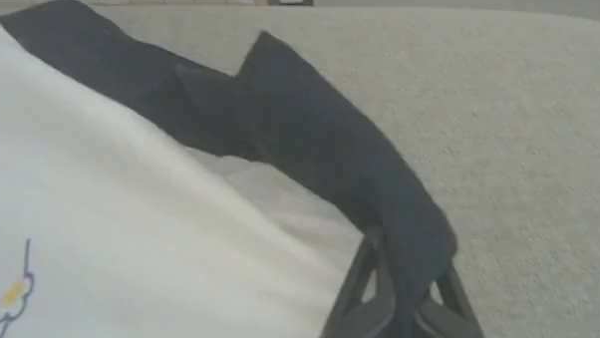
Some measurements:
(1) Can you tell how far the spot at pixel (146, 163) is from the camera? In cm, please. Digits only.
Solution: 20.0
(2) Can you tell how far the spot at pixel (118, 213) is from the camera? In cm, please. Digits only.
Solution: 19.9
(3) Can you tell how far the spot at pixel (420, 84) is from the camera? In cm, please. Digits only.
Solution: 30.2
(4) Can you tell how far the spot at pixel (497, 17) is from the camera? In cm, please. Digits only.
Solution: 37.7
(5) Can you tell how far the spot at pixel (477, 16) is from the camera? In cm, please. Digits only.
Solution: 37.3
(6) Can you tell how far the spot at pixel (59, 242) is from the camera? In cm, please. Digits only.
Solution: 19.5
